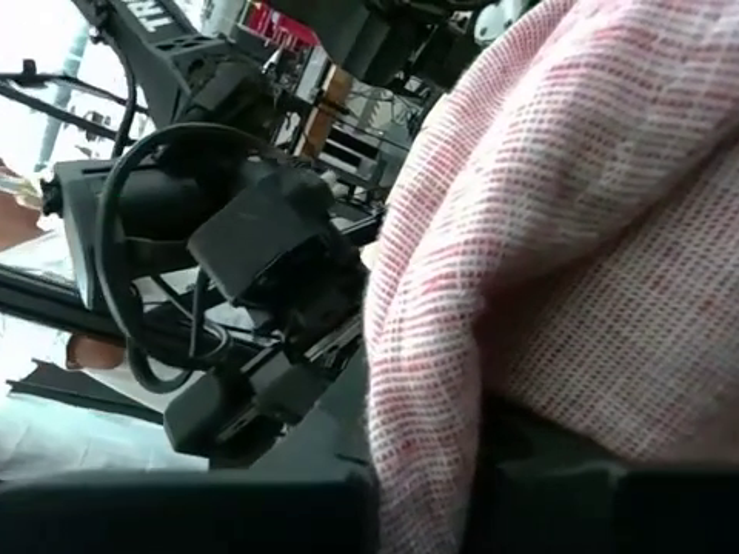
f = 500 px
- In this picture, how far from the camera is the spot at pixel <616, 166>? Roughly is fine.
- Roughly 65 mm
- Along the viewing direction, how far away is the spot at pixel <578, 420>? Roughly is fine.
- Roughly 70 mm
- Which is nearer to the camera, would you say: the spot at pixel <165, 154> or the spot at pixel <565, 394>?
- The spot at pixel <565, 394>
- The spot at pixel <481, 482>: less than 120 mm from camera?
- Yes
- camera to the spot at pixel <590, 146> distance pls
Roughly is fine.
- Roughly 64 mm
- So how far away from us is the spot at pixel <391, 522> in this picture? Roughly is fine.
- Roughly 65 mm
